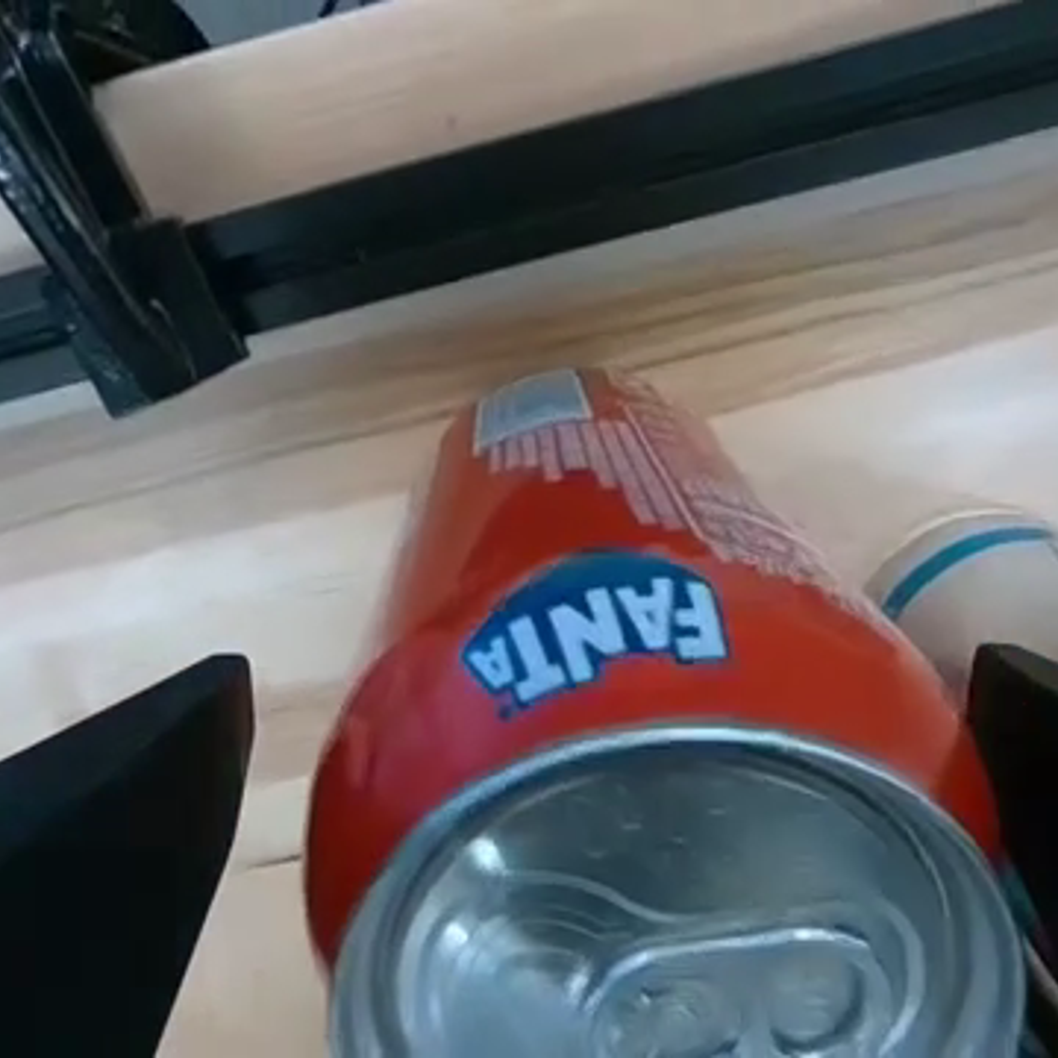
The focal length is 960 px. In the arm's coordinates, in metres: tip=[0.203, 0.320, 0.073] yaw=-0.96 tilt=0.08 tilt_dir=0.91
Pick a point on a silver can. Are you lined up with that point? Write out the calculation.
Silver can: pixel (692, 891)
Spot straight below the gripper: (599, 703)
Gap right in the image ≈ 0.006 m
Gap up in the image ≈ 0.001 m
Image right, in the arm's axes = (cos(yaw), sin(yaw)) = (cos(-0.96), sin(-0.96)) = (0.574, -0.819)
Image up, in the arm's axes = (-sin(yaw), cos(yaw)) = (0.819, 0.574)
Move = gap right * image right + gap up * image up = 0.006 * (0.574, -0.819) + 0.001 * (0.819, 0.574) = (0.004, -0.004) m
Target = tip + move = (0.203, 0.320) + (0.004, -0.004) = (0.207, 0.316) m
Length of the move = sqrt(0.004^2 + (-0.004)^2) = 0.006 m
Lined up (within 0.02 m)? 0.006 < 0.02, so yes
